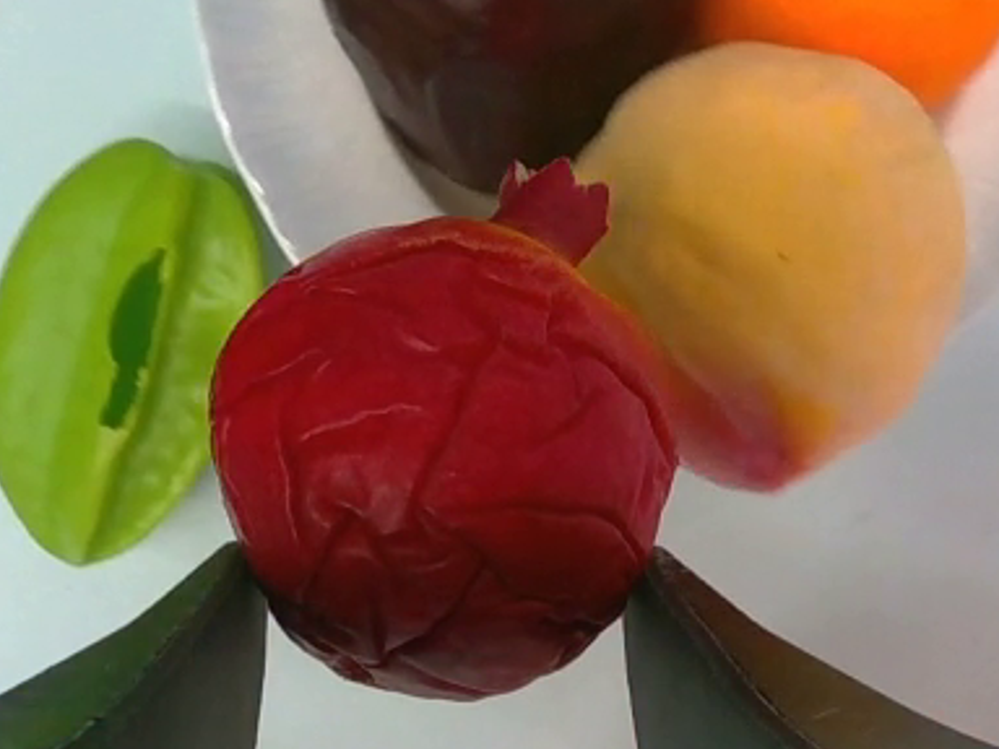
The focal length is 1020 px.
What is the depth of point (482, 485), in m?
0.113
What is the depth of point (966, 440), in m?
0.281
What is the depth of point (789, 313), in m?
0.162
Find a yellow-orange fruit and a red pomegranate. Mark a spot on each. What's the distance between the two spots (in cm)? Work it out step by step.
Yellow-orange fruit: at (771, 250), depth ≈ 16.1 cm
Red pomegranate: at (446, 461), depth ≈ 11.2 cm
Offset across the image ≈ 6.1 cm
Depth offset = 16.1 - 11.2 = 4.9 cm
Distance = √(offset across the image² + depth offset²) = √(6.1² + 4.9²) = 7.8 cm
